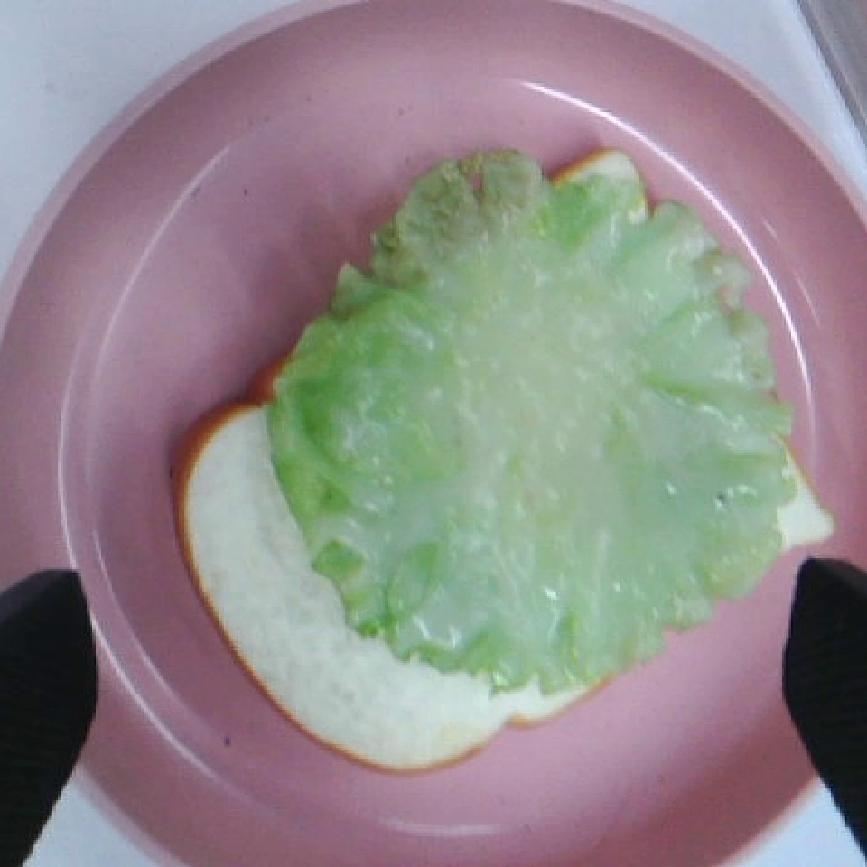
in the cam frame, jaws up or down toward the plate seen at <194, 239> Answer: up
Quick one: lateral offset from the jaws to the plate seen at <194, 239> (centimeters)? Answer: left by 5.2
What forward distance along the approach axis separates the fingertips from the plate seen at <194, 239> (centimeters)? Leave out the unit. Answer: 9.3
